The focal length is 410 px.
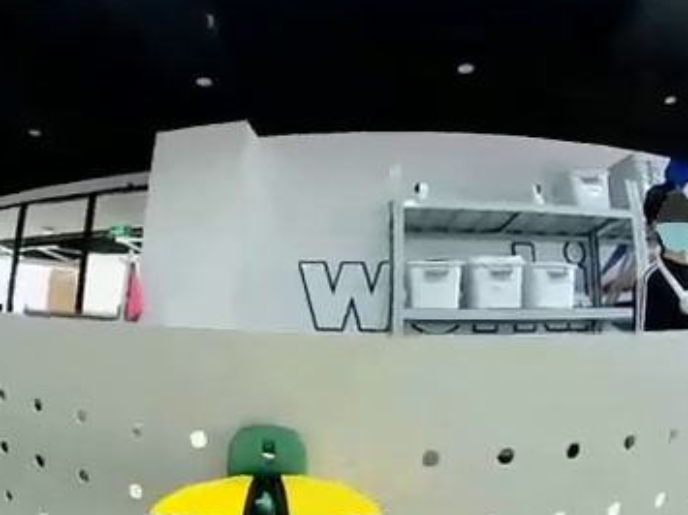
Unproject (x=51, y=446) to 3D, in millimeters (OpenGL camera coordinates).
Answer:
(-114, -77, -121)

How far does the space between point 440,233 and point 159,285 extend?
1879mm

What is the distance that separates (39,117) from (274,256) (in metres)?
2.184

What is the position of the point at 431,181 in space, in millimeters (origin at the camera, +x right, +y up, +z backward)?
(608, 521, -2743)

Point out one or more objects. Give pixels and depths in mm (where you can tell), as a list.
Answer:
- pegboard (549, 488): 109 mm
- person (673, 273)
- green hook (266, 452): 112 mm
- shelf rack (508, 285): 1994 mm

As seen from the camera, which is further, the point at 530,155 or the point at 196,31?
the point at 530,155

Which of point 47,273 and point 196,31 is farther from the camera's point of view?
point 47,273

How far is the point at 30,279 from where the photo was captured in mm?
3284

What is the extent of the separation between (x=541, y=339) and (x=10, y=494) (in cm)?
22.8

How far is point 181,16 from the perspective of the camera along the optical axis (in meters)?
1.877

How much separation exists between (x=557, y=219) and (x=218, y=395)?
253.7 cm

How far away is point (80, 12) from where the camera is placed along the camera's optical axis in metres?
1.650

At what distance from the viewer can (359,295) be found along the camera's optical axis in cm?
263.6

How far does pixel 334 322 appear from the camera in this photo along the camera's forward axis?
8.558 feet

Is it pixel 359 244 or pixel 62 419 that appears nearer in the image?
pixel 62 419

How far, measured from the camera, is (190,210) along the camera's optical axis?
2643mm

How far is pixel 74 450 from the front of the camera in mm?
120

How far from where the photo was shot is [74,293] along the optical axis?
3.253 meters
